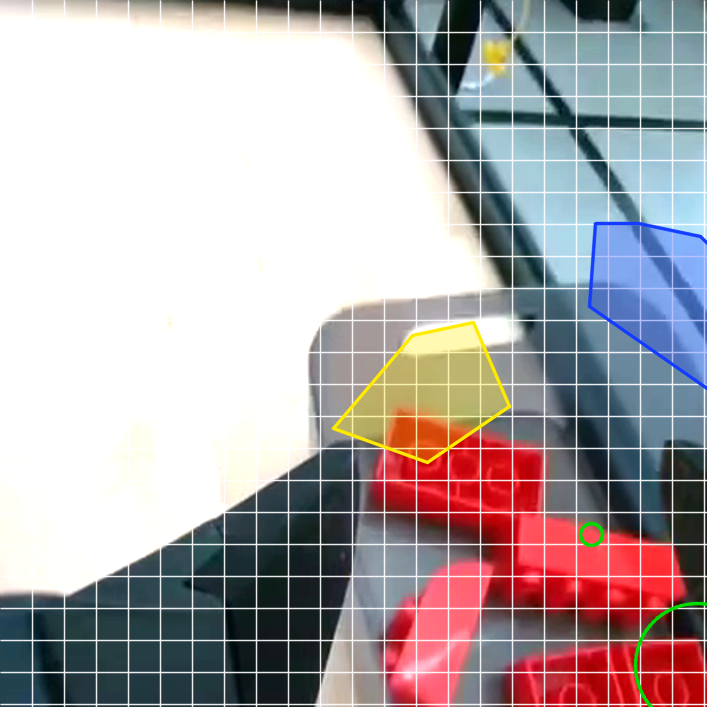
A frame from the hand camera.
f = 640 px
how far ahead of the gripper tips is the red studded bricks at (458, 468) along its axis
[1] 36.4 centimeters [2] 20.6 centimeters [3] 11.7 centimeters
3
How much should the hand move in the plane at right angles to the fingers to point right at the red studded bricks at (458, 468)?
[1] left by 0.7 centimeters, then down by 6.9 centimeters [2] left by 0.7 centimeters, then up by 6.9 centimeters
1
